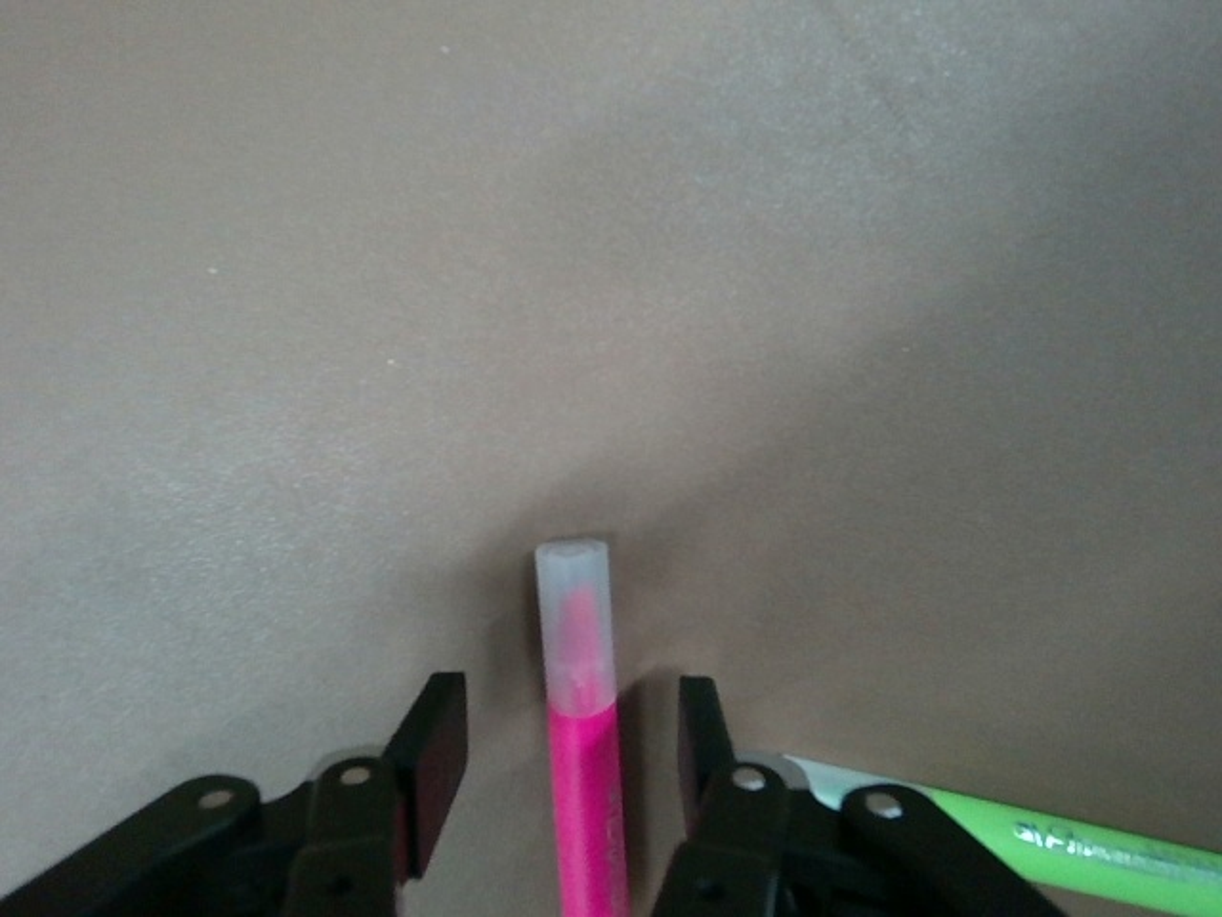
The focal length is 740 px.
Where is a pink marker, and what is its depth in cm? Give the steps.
Position in the image: (569, 568)
Opposite edges: (551, 731), (618, 727)
Span in the image = √((618 − 551)² + (731 − 727)²) = 67 px
Real span ≈ 1.5 cm
Distance from the camera = focal length × real span ÷ span in the image = 740 × 1.5 ÷ 67 = 16.6 cm
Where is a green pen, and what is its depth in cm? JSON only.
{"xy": [1083, 858], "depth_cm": 17.1}
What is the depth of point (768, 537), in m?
0.167
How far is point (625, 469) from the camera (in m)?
0.164
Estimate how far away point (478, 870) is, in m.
0.180
